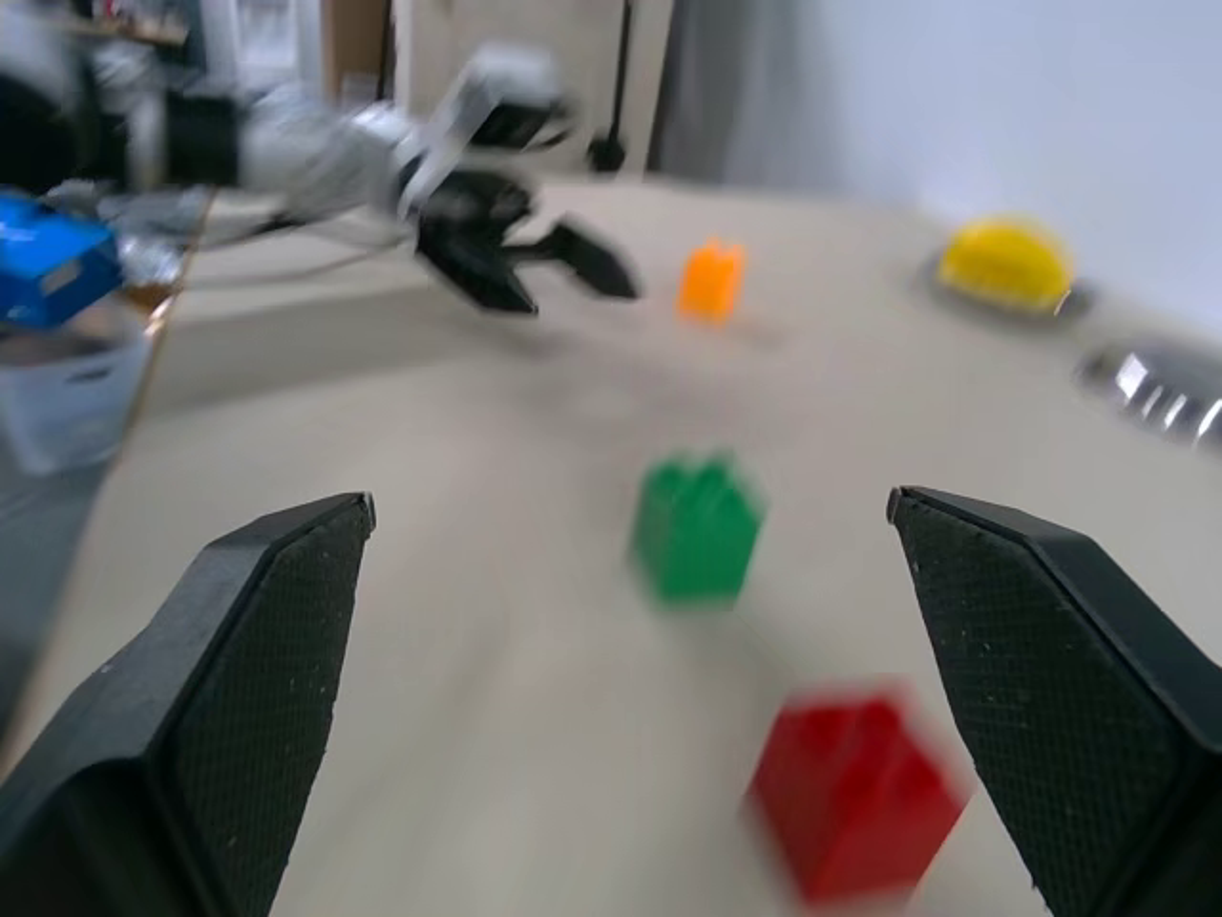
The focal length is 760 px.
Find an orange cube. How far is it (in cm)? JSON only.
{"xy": [715, 268], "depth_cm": 48.5}
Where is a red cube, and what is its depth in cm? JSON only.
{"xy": [860, 807], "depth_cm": 15.5}
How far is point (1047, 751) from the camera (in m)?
0.070
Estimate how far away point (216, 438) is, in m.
0.304
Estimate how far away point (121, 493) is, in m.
0.264
